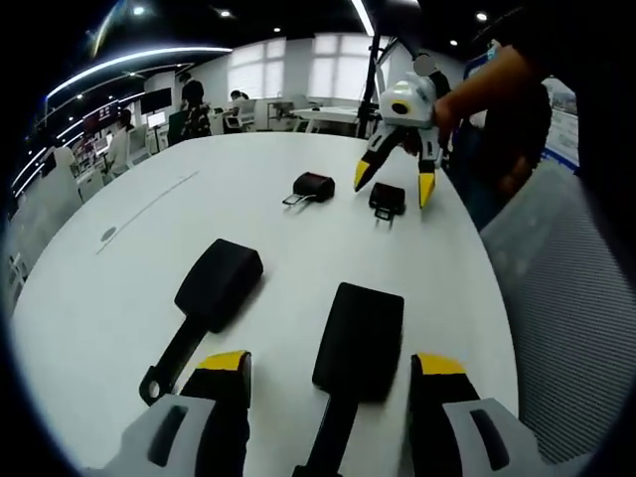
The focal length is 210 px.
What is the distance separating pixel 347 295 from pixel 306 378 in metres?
0.064

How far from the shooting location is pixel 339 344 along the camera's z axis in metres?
0.118

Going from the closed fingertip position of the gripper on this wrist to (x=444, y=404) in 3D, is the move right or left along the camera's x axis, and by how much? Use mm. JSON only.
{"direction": "right", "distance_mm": 40}

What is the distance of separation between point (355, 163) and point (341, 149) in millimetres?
118

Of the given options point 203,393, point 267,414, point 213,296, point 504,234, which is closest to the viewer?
point 203,393

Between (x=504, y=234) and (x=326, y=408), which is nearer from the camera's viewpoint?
(x=326, y=408)

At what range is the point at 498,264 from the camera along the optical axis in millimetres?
233

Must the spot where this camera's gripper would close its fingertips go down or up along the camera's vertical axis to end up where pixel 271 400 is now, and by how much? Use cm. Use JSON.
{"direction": "down", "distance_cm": 3.6}

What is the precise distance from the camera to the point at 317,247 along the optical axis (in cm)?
22.0

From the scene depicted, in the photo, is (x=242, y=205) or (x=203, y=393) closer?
(x=203, y=393)

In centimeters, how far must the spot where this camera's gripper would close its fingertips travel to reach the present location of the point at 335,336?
1.1

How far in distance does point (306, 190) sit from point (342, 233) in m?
0.089

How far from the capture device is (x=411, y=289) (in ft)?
0.608

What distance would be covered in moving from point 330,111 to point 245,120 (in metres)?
2.205

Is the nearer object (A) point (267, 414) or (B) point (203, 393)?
(B) point (203, 393)

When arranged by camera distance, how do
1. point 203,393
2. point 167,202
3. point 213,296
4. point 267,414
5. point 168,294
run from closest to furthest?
1. point 203,393
2. point 267,414
3. point 213,296
4. point 168,294
5. point 167,202

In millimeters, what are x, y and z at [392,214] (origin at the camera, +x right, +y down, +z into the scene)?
(87, -57, 278)

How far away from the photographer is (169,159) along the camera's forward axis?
0.528 meters

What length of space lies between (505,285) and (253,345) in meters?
0.299

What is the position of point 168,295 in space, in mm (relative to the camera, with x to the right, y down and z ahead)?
(-156, 39, 158)

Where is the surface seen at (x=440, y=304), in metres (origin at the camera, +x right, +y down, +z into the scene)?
(0.104, 0.046, 0.173)

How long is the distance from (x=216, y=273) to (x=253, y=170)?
0.302 m

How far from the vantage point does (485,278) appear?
0.200 metres

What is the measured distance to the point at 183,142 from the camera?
0.754m

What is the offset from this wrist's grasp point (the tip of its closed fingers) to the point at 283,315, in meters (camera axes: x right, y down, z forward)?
(-0.039, -0.011, 0.044)

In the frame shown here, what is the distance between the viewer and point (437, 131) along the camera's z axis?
24.5 cm

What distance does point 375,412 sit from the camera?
10.7 cm
